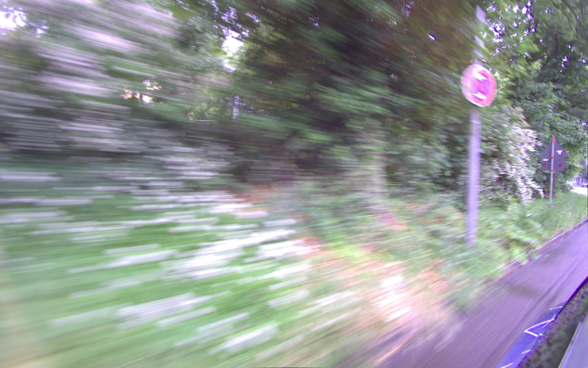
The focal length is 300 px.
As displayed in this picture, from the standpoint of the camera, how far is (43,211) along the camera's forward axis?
9.49 feet

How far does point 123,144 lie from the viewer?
11.1 feet

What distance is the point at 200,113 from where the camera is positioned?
482 centimetres

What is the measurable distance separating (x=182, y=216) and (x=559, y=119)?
791 inches

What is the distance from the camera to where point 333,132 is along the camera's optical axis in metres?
4.52

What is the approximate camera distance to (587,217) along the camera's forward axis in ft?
36.7

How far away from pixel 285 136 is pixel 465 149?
7687 mm

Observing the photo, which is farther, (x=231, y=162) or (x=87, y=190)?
(x=231, y=162)

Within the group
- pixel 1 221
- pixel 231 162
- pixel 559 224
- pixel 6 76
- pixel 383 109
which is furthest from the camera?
pixel 559 224

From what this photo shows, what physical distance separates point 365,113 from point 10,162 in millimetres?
4340

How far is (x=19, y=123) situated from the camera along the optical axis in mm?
3154

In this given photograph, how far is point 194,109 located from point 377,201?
10.4 ft

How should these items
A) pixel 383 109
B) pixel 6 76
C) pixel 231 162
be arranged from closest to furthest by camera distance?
pixel 6 76
pixel 383 109
pixel 231 162

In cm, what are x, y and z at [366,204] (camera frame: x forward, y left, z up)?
(461, -116, -34)

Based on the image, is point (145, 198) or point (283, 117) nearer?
point (145, 198)

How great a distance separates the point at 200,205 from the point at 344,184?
2146 mm

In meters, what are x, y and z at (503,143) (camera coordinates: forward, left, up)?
(9.89, -6.95, 1.16)

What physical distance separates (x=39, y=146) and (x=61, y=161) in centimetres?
63

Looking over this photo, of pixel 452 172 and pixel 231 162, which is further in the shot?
pixel 452 172

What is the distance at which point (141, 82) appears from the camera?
2.98 m

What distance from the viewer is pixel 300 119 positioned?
176 inches

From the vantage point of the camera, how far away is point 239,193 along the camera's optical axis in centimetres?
487

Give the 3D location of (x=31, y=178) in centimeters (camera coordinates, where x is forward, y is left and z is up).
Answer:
(263, 224, 1)
